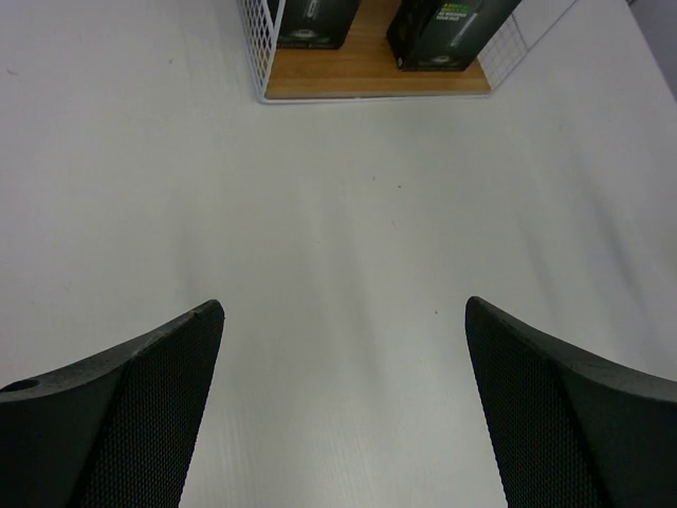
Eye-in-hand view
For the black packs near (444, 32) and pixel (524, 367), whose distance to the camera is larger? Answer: The black packs near (444, 32).
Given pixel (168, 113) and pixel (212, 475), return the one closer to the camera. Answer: Pixel (212, 475).
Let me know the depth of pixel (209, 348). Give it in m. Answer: 0.135 m.
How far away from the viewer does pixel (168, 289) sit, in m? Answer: 0.330 m.
